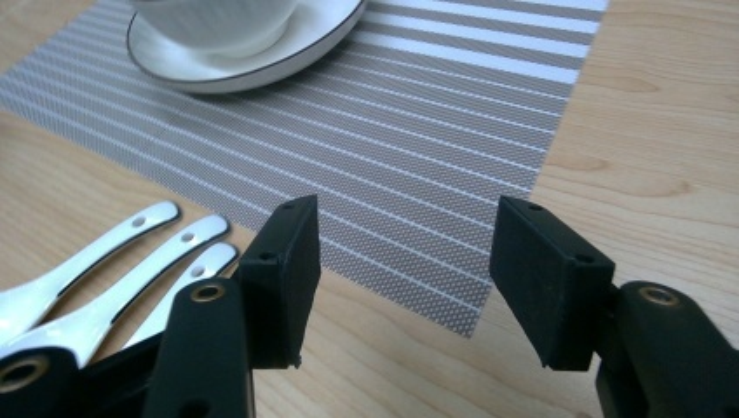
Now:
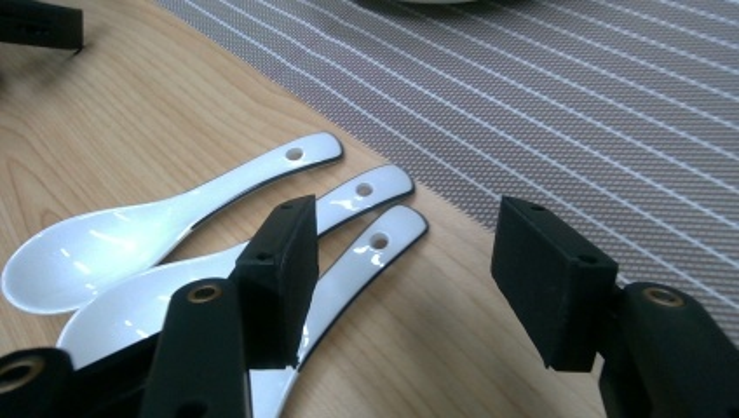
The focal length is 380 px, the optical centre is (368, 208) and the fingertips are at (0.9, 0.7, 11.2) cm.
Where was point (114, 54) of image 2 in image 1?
out of view
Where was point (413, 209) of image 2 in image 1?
[228, 244]
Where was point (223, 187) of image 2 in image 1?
[85, 257]
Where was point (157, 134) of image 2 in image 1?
[35, 230]
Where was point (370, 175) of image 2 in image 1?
[194, 225]
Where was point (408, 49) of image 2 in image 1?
[232, 127]
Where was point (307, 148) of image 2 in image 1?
[150, 215]
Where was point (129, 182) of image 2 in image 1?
[9, 273]
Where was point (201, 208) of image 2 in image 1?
[66, 277]
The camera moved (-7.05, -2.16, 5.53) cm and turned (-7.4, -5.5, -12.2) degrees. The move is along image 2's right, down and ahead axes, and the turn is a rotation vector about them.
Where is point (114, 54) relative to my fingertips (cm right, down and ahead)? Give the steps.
In image 1: out of view, so can't triangulate
Depth by eye: about 22.8 cm
Right of the camera: about -15.5 cm
Down from the camera: about -9.3 cm
From the fingertips = (right, down, depth) - fingertips = (-15.5, -9.3, 22.8) - (0.9, 0.7, 11.2) = (-16.4, -10.0, 11.6) cm
Between the fingers? no
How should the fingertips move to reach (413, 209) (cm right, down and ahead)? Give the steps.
In image 1: (228, 244)
Lens distortion: small
Corrected for the turn = (228, 244) rotated by (7.4, 5.5, 12.2) degrees = (269, 169)
Disparity in x = 269 - 413 = -144 px
Pixels from centre = 269 - 368 = -99 px
Depth = (focal length * move right - pixels from centre * move ahead) / disparity = (380 * (-7.05) - (-99) * 5.53) / (-144) = (-2679 - (-547.47)) / (-144) = -2131.53 / (-144) = 14.8 cm
Right of the camera = (x - centre x) * depth / focal length = (413 - 368) * 14.8 / 380 = 1.8 cm
Down from the camera = (y - centre y) * depth / focal length = (209 - 208) * 14.8 / 380 = 0.0 cm
From the fingertips = (right, down, depth) - fingertips = (1.8, 0.0, 14.8) - (0.9, 0.7, 11.2) = (0.9, -0.7, 3.6) cm
Between the fingers? no
